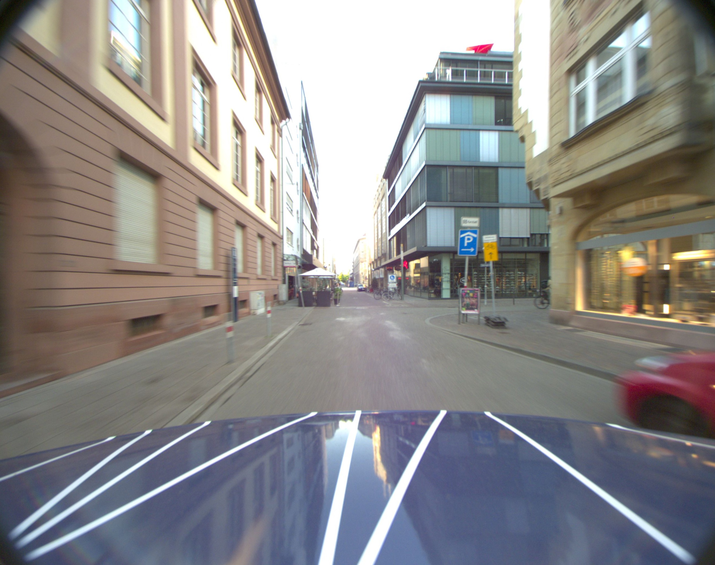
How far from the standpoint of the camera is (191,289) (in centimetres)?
723

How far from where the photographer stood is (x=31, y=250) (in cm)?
373

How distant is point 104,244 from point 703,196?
1131 centimetres

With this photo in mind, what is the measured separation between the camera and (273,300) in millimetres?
15591

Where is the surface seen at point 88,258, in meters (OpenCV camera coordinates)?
(-4.64, -0.46, 4.31)

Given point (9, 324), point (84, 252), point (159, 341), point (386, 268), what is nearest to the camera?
point (9, 324)

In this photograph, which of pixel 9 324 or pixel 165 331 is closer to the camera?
pixel 9 324

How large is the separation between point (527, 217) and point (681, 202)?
1574cm

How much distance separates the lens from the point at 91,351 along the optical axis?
4.30m

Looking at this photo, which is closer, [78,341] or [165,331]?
[78,341]

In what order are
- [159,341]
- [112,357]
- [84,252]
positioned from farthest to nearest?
[159,341], [112,357], [84,252]

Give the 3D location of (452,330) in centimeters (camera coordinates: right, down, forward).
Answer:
(304, 145, 817)

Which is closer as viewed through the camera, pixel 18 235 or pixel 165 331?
pixel 18 235

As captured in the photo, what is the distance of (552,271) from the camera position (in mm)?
8184

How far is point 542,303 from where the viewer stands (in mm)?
13071

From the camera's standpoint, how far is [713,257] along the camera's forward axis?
16.9 ft

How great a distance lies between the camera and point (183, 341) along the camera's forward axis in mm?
6785

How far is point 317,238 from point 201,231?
35.3m

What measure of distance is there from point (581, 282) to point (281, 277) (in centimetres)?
1600

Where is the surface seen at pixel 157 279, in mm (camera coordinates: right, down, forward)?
(-4730, -143, 5901)

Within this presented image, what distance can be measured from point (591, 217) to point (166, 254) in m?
11.3

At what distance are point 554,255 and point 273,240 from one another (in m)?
14.2

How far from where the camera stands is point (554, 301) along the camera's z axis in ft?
26.9
